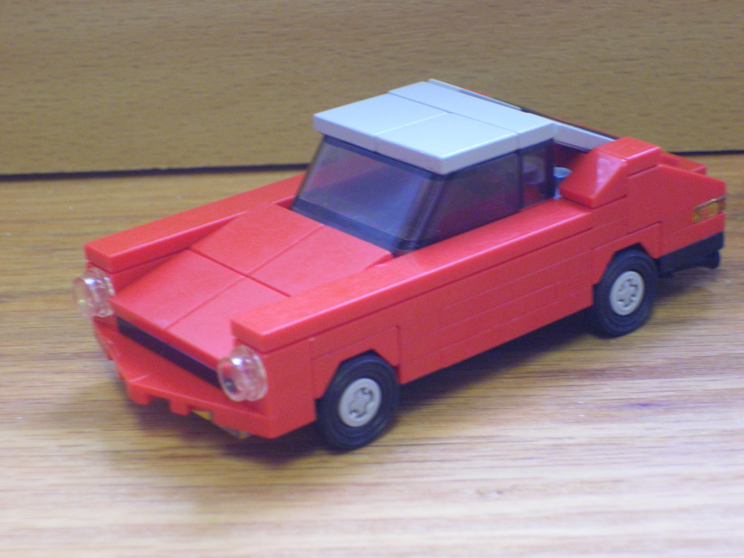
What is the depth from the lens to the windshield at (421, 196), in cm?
30.5
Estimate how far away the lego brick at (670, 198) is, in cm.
31.5
